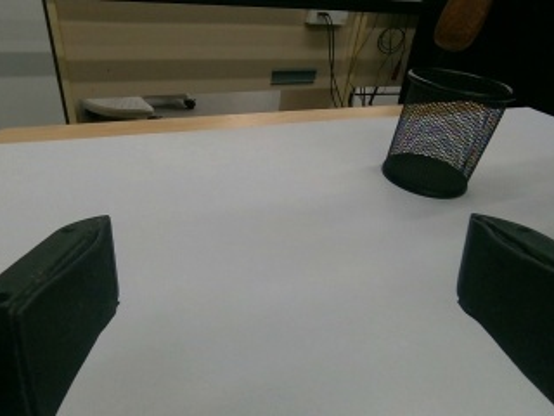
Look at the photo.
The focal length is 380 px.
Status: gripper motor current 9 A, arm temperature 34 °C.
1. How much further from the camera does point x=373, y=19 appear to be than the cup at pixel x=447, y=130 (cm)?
Point x=373, y=19 is farther by 122.6 cm.
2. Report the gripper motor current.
The gripper motor current is 9 A.
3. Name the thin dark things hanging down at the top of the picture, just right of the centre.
Black cables
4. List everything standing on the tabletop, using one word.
Cup
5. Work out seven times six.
Forty-two
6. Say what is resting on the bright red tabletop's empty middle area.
The tabletop is white, not red, and nothing is resting in its middle.
